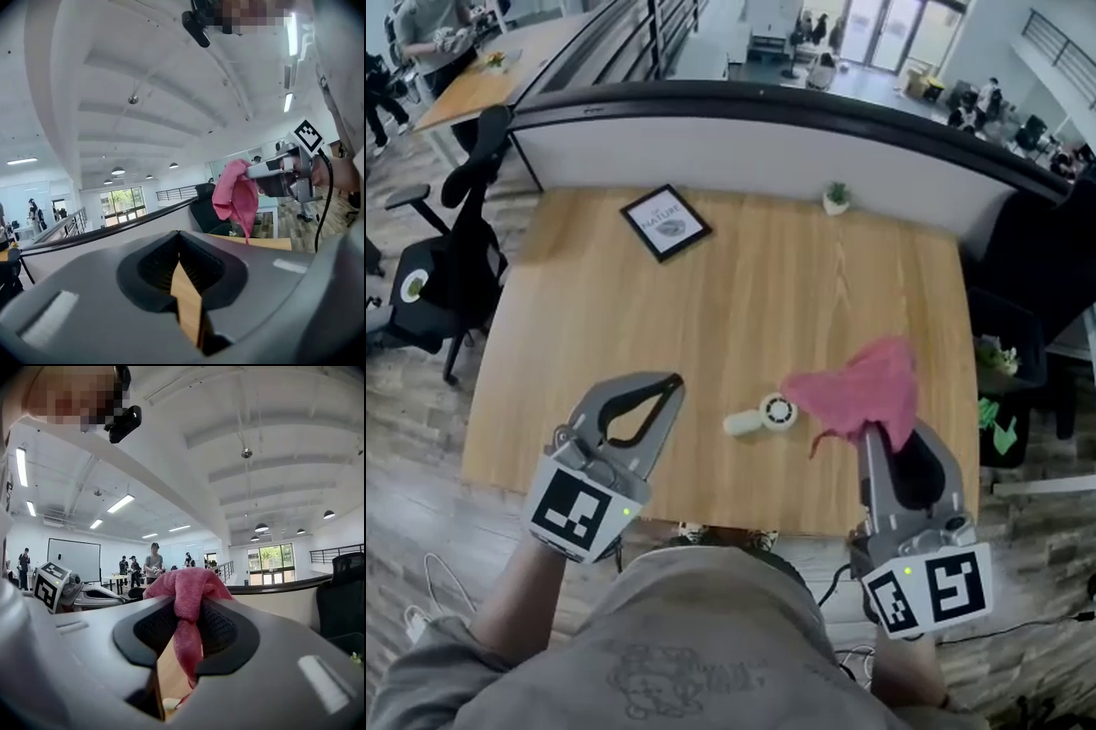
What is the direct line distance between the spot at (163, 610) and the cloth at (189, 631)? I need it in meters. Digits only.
0.03
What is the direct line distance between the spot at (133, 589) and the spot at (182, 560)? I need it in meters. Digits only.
4.99
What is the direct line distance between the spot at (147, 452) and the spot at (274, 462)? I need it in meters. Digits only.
3.50
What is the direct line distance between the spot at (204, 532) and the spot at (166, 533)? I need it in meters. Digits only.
2.29
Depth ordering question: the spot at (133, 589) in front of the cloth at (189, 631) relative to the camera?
no
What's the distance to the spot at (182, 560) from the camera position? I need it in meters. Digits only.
5.88
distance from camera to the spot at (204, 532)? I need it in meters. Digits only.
5.62
